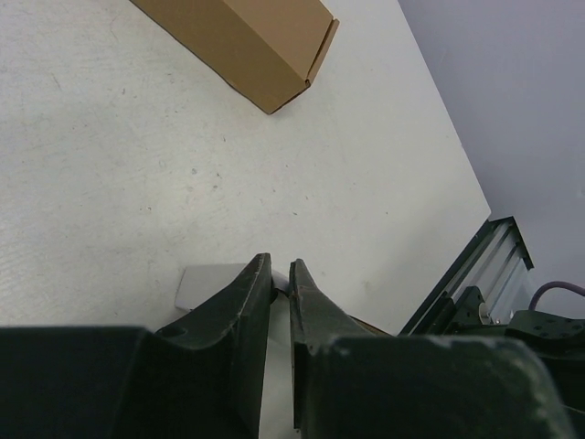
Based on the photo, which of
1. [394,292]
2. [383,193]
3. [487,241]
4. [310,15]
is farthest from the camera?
[487,241]

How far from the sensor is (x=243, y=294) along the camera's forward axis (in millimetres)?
100

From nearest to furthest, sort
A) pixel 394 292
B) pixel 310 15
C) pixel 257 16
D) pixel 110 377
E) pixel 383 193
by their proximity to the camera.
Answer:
pixel 110 377 < pixel 257 16 < pixel 310 15 < pixel 394 292 < pixel 383 193

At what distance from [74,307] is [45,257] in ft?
0.095

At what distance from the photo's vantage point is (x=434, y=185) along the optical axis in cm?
45.1

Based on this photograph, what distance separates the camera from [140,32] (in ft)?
0.790

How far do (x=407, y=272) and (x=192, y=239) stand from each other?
0.765ft

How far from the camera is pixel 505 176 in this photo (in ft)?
1.868

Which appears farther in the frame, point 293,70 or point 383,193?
point 383,193

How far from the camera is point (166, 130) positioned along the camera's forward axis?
236mm

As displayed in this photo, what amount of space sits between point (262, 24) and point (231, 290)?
8.12 inches

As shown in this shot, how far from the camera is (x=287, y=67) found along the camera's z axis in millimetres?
250

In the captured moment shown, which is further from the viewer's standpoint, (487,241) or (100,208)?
(487,241)

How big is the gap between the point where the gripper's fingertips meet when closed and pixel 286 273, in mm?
122

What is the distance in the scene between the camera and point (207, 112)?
26.0 centimetres

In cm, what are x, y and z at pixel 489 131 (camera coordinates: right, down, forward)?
(31.3, -14.5, 56.1)

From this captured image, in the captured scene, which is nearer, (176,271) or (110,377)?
(110,377)

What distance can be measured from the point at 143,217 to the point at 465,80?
54.4 centimetres

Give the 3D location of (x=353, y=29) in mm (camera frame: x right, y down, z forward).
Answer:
(74, -227, 418)

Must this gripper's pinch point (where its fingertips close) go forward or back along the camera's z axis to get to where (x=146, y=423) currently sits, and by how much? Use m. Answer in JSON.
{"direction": "back", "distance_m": 0.111}

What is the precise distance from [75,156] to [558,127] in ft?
1.945

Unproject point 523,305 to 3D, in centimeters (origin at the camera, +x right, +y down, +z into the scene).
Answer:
(35.4, 12.5, 54.0)

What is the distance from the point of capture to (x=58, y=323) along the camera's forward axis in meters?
0.174

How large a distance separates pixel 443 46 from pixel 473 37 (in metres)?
0.043

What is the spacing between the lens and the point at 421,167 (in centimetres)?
44.0

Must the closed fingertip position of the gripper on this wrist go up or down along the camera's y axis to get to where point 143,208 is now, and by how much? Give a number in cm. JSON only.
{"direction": "up", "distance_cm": 2.6}

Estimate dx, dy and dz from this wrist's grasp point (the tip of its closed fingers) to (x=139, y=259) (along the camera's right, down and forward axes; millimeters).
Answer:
(-82, 3, 56)
